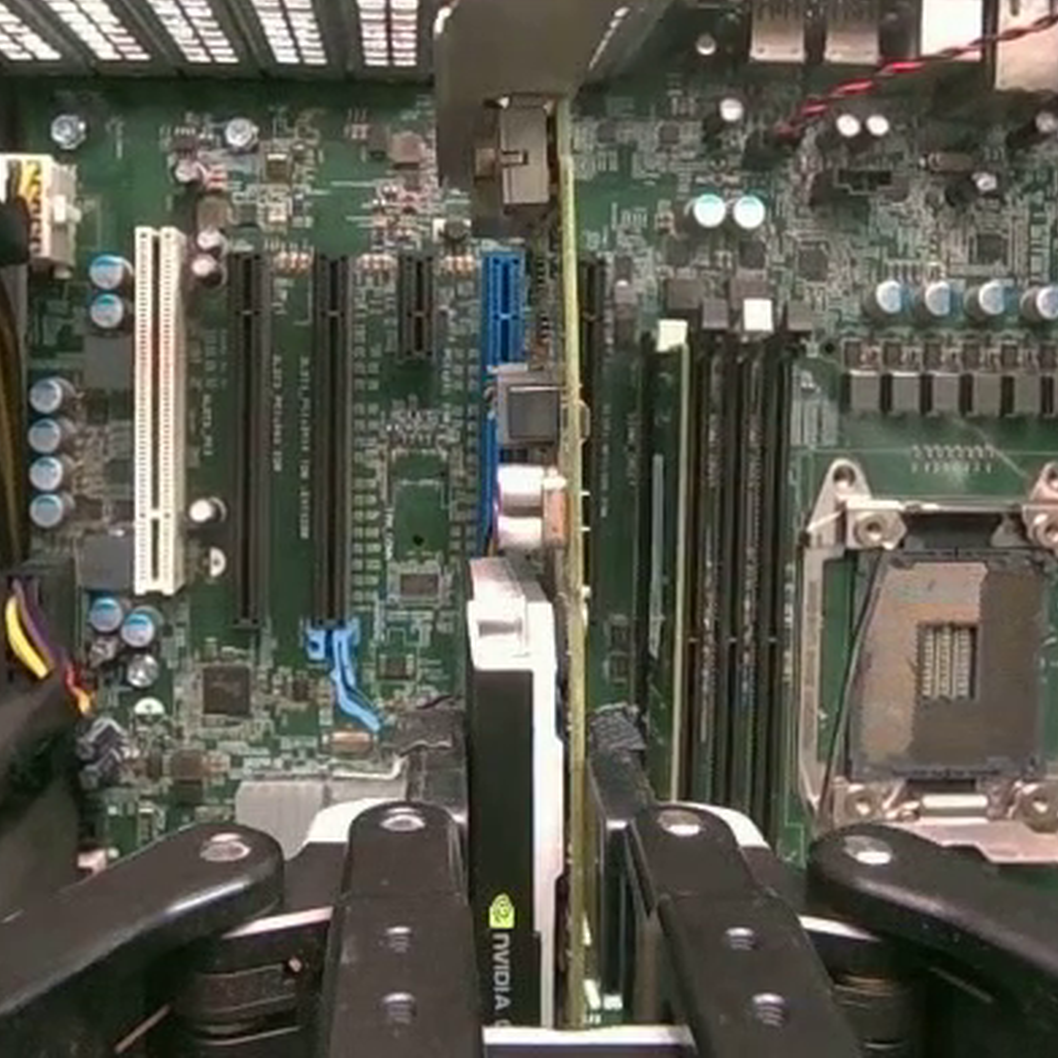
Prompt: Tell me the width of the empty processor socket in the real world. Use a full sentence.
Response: In reality, the empty processor socket is 0.047m wide.

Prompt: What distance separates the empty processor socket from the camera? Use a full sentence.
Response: The distance from the camera to the empty processor socket is 0.271m.

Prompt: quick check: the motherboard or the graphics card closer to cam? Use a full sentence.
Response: Of the motherboard and the graphics card, the shallower in depth is the graphics card.

